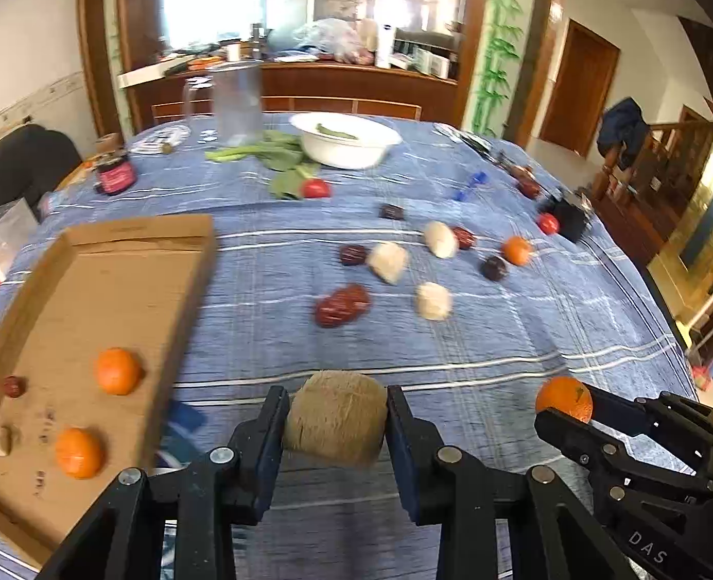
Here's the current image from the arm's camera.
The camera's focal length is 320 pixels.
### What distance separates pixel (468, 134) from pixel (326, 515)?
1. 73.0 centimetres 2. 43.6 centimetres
1.

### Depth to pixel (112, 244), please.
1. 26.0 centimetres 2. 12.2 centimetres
1.

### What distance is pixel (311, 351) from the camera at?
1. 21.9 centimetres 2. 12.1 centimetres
1.

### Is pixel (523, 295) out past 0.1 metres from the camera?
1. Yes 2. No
1.

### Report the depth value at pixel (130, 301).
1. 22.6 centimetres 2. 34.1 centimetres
1.

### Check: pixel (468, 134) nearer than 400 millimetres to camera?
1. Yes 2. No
2.

